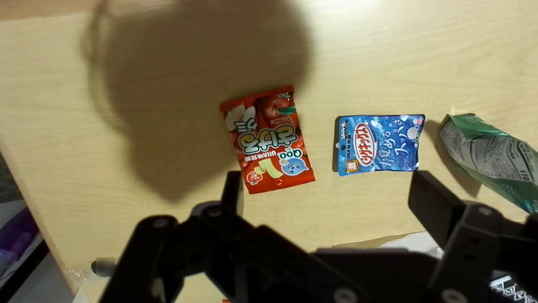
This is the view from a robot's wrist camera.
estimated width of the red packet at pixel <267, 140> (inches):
3.7
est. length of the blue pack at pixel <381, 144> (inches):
4.7
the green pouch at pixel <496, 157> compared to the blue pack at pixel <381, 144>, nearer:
green pouch
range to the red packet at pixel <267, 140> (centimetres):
41.7
